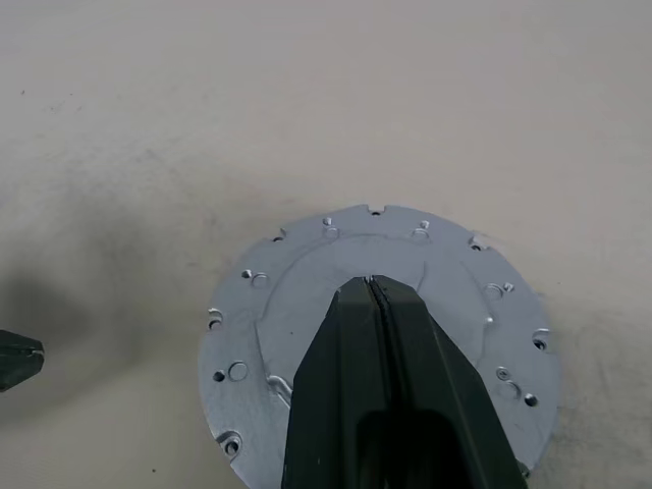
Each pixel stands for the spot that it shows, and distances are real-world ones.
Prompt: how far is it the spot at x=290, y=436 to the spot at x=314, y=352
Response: 1.8 cm

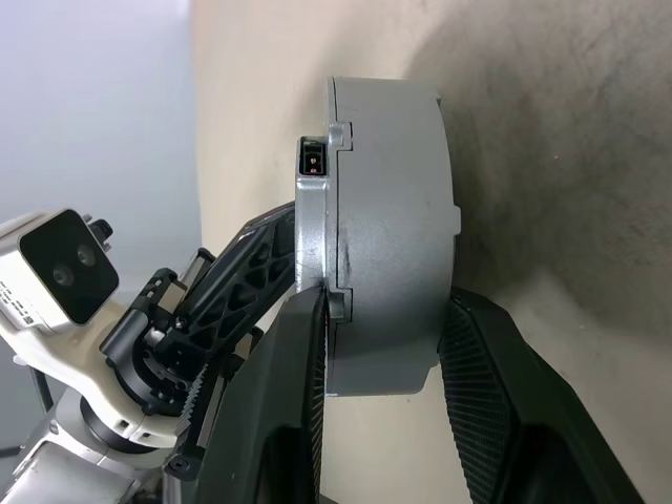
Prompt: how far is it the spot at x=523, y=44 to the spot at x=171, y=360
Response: 15.7 cm

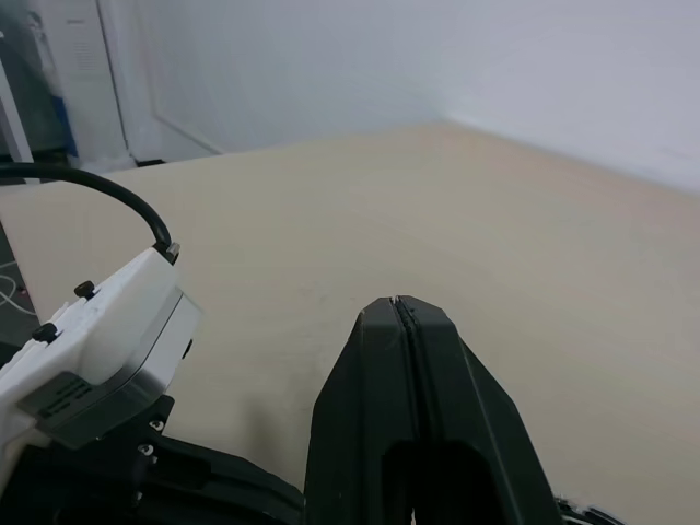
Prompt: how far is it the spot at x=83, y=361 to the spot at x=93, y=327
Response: 0.8 cm

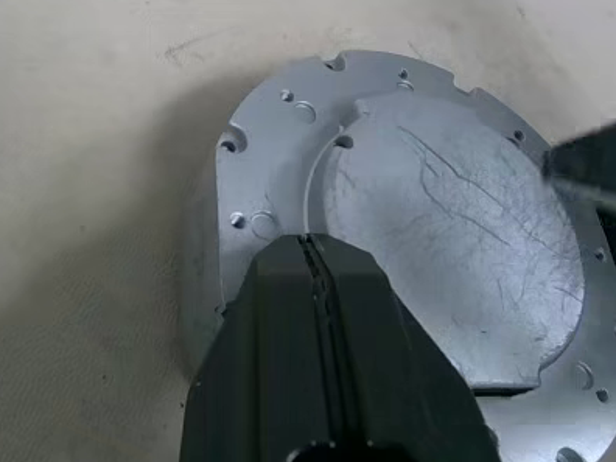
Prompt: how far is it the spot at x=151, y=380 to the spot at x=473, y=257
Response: 6.4 cm

